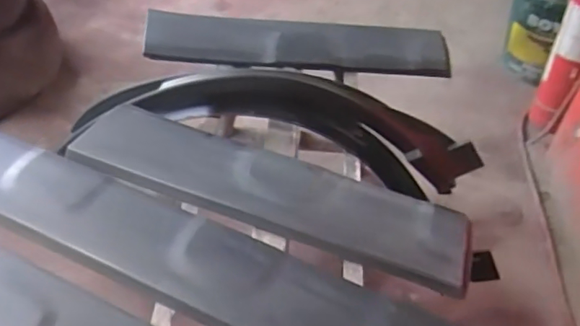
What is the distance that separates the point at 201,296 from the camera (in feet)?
2.22

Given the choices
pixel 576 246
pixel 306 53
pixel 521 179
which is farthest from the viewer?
pixel 521 179

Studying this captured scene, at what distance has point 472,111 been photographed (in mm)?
1500

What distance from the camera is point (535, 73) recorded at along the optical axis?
1.61 meters

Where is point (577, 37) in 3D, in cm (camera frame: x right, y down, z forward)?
(70.2, -30.5, 132.3)

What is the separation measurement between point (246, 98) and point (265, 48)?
0.19 metres

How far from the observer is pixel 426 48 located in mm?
1032

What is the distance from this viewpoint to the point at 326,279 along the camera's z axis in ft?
2.27

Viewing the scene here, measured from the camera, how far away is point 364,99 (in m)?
0.91

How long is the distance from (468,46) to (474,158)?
0.79m

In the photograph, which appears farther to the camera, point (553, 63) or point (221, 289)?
point (553, 63)

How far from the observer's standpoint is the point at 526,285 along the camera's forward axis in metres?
1.13

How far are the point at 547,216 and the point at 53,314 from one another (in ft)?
3.42

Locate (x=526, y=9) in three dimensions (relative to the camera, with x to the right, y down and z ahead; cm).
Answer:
(66.6, -43.1, 152.3)

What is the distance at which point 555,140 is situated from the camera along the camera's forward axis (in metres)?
1.31

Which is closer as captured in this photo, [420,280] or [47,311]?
[47,311]

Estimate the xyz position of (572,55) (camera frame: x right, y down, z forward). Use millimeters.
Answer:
(696, -266, 1335)

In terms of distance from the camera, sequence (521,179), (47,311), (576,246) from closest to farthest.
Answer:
(47,311) → (576,246) → (521,179)

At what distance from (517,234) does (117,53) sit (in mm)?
1268

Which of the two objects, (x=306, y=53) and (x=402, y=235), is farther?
(x=306, y=53)

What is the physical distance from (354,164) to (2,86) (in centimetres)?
95.9

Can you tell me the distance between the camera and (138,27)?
69.40 inches

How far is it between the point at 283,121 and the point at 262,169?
125 mm
